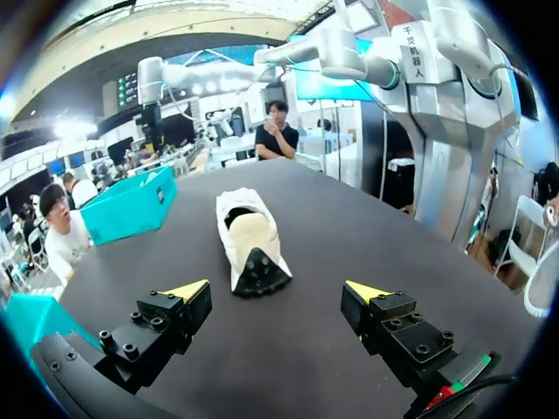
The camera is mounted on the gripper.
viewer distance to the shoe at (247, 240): 8.8 inches
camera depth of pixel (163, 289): 10.4 inches
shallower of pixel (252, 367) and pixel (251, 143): pixel (252, 367)
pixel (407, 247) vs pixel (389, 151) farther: pixel (389, 151)
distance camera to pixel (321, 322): 8.0 inches
